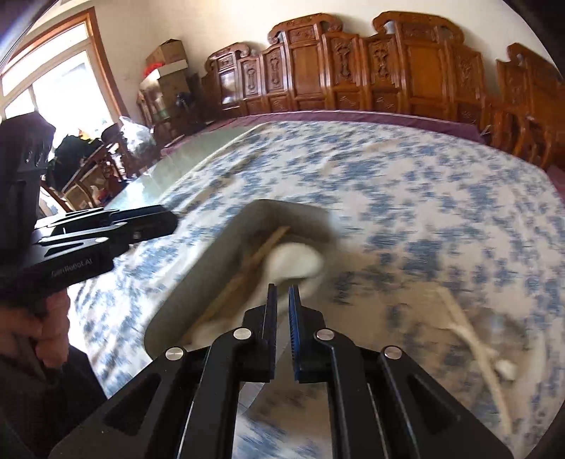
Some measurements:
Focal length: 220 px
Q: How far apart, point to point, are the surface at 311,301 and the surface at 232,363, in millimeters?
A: My estimate is 152 mm.
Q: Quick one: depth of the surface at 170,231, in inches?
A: I'd estimate 5.9 in.
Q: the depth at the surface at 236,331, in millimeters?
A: Maybe 79 mm.
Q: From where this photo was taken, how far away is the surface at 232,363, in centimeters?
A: Somewhere near 6.3 cm.
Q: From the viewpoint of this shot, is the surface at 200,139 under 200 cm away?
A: Yep.
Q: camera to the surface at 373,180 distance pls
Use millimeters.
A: It's 323 mm away.
